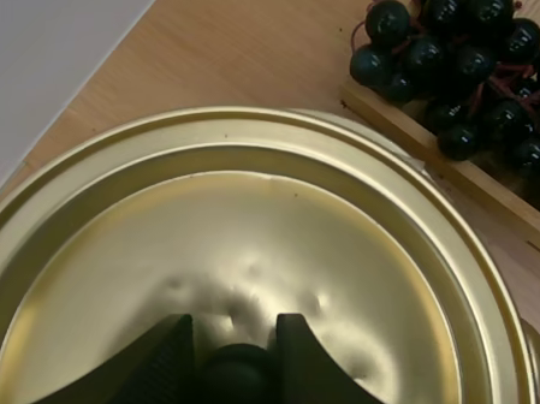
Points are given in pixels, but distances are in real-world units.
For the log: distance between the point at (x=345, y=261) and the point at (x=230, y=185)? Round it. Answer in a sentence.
A string stretched from the point at (x=345, y=261) to the point at (x=230, y=185) would measure 0.04 metres.
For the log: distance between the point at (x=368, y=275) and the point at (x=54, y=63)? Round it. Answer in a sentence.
A string stretched from the point at (x=368, y=275) to the point at (x=54, y=63) would measure 0.28 metres.
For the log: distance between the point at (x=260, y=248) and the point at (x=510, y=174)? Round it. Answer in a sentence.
A string stretched from the point at (x=260, y=248) to the point at (x=510, y=174) would measure 0.17 metres.
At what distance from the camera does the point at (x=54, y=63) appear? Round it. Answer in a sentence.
The point at (x=54, y=63) appears at a camera distance of 0.32 metres.
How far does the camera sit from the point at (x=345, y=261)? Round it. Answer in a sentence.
The point at (x=345, y=261) is at a depth of 0.14 metres.
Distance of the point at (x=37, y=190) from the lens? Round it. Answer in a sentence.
The point at (x=37, y=190) has a depth from the camera of 0.14 metres.
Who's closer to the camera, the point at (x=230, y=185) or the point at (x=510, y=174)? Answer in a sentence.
Of the point at (x=230, y=185) and the point at (x=510, y=174), the camera is closer to the point at (x=230, y=185).
